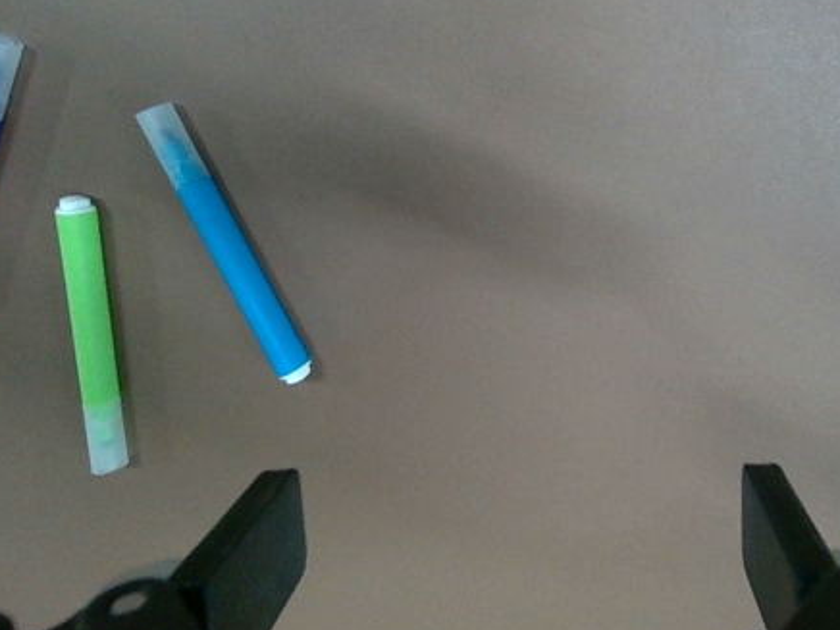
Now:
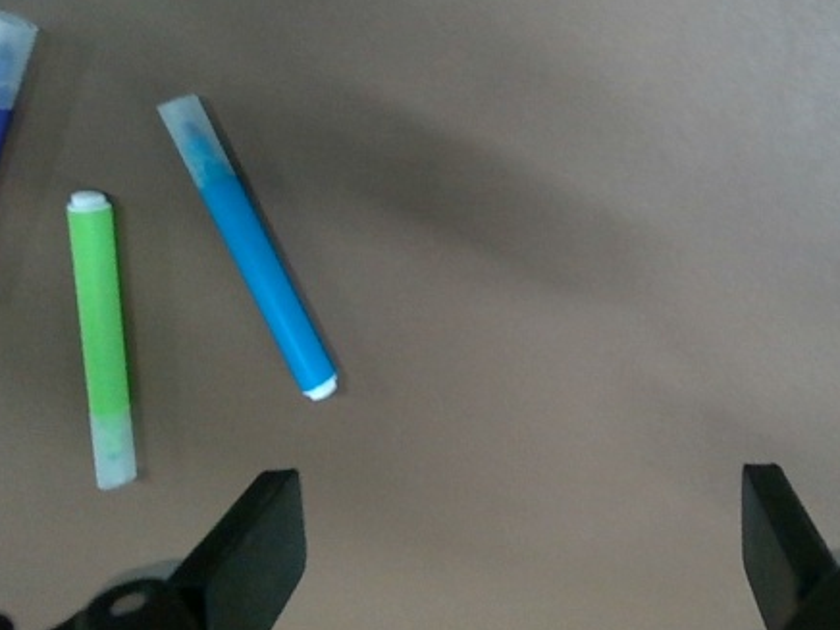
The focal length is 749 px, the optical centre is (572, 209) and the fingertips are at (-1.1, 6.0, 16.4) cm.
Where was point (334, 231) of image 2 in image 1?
[309, 225]
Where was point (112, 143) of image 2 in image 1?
[96, 150]
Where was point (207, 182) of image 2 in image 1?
[183, 183]
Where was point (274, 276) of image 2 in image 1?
[249, 269]
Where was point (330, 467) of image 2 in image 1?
[310, 449]
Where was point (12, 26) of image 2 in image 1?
out of view
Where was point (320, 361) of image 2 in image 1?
[295, 347]
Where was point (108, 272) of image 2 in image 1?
[95, 271]
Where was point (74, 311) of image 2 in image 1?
[65, 308]
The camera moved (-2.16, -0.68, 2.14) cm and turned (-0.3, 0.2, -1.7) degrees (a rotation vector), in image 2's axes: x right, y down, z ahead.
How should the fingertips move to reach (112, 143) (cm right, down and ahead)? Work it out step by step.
In image 1: (96, 150)
Lens distortion: small, but the shift is too small to rely on once the turn is undone
Estimated depth ~ 29.8 cm
Right of the camera ~ -18.5 cm
Down from the camera ~ -2.6 cm
From the fingertips = (right, down, depth) - fingertips = (-18.5, -2.6, 29.8) - (-1.1, 6.0, 16.4) = (-17.4, -8.6, 13.4) cm
Would closing now pinch that exact spot? no
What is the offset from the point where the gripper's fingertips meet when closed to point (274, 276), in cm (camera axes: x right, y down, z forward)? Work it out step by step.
In image 1: (249, 269)
Lens distortion: small
Without the rotation = (249, 269) rotated by (0.3, -0.2, 1.7) degrees = (244, 255)
Parallax in x = 244 - 274 = -30 px
Pixels from centre = 244 - 572 = -328 px
Depth = (focal length * move right - pixels from centre * move ahead) / parallax = (749 * (-2.16) - (-328) * 2.14) / (-30) = (-1617.84 - (-701.92)) / (-30) = -915.92 / (-30) = 30.5 cm
Right of the camera = (x - centre x) * depth / focal length = (274 - 572) * 30.5 / 749 = -12.1 cm
Down from the camera = (y - centre y) * depth / focal length = (276 - 209) * 30.5 / 749 = 2.7 cm
From the fingertips = (right, down, depth) - fingertips = (-12.1, 2.7, 30.5) - (-1.1, 6.0, 16.4) = (-11.0, -3.3, 14.1) cm
Would closing now pinch that exact spot? no
